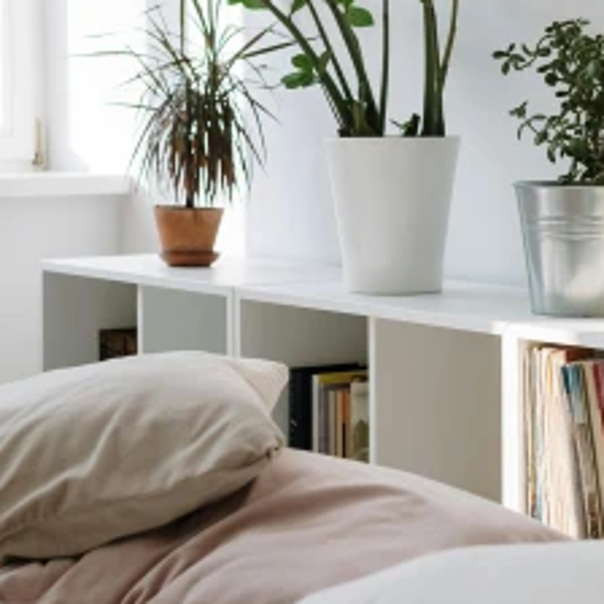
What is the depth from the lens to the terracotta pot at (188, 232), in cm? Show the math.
Edge pixels: (153, 214), (224, 214)
Real size across the view ≈ 12.3 cm
Size in pixels = 224 - 153 = 71 px
Focal length ≈ 2070 px
Depth = focal length × real size / size in pixels = 2070 × 12.3 / 71 = 358.6 cm
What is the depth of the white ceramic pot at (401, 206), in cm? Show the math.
Edge pixels: (393, 135), (393, 296)
Real size across the view ≈ 23.9 cm
Size in pixels = 296 - 135 = 161 px
Depth = focal length × real size / size in pixels = 2070 × 23.9 / 161 = 307.3 cm
